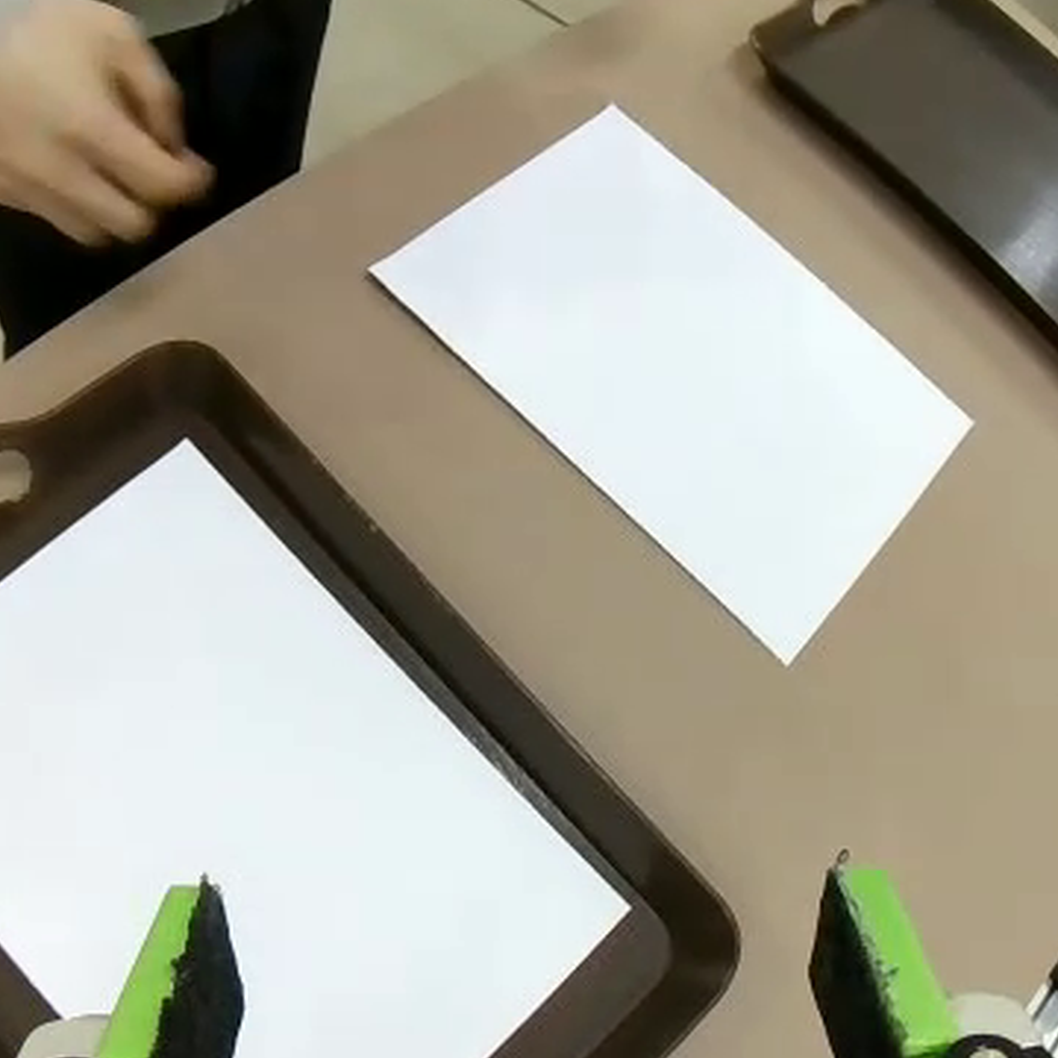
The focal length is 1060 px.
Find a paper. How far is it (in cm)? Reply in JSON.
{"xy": [612, 298], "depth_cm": 56.7}
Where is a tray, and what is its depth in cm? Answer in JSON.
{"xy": [894, 51], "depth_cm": 70.3}
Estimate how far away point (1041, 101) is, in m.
0.727
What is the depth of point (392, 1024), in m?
0.414
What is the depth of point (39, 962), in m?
0.392
